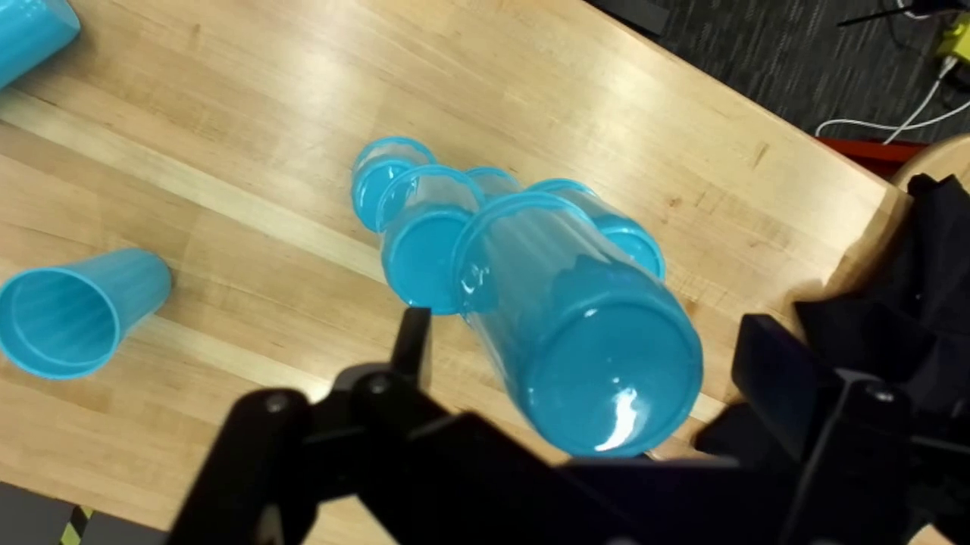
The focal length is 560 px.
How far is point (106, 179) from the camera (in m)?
0.446
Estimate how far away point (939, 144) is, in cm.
89.9
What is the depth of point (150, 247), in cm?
46.0
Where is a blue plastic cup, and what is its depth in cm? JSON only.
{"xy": [76, 305], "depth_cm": 41.5}
